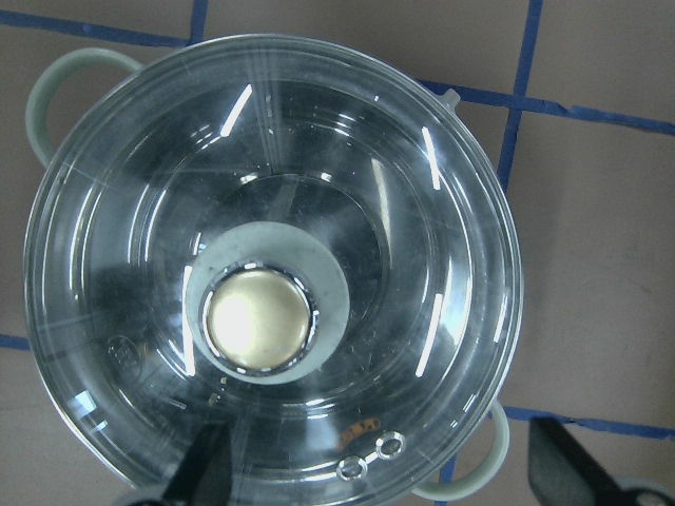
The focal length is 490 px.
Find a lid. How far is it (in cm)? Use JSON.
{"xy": [272, 248], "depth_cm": 19.5}
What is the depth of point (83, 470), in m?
0.38
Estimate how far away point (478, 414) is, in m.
0.25
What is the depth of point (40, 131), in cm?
23.3
